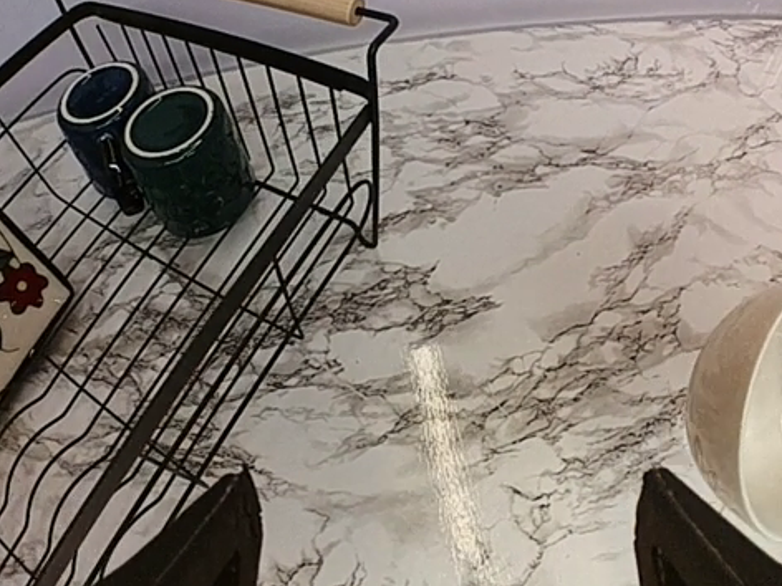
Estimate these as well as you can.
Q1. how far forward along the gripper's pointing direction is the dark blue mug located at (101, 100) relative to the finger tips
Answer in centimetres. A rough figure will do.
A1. 31

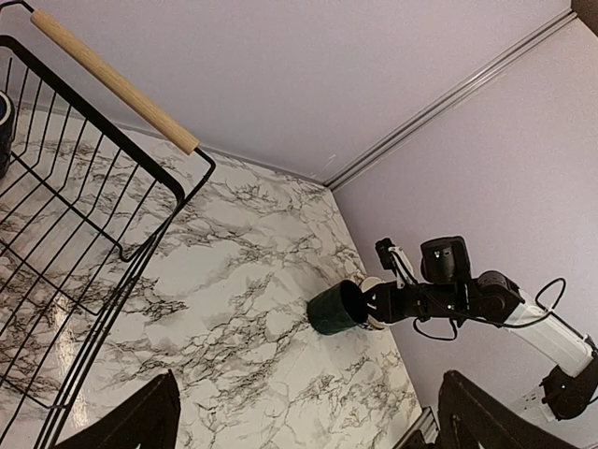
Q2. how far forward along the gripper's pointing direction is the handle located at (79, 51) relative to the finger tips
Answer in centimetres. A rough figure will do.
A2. 21

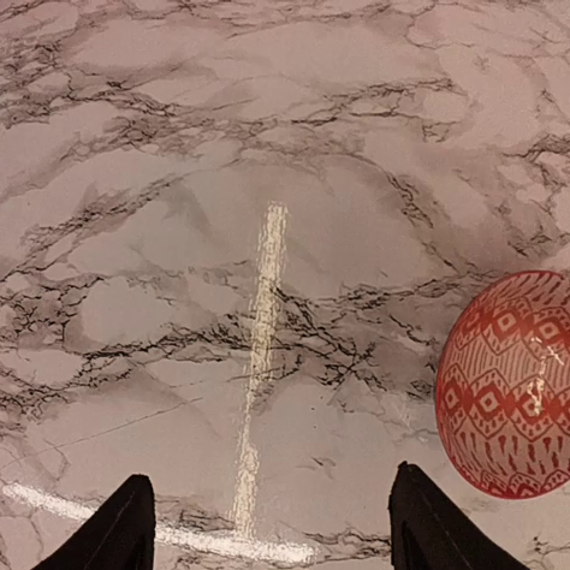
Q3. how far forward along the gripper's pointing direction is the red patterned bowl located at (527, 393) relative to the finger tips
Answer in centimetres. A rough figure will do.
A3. 10

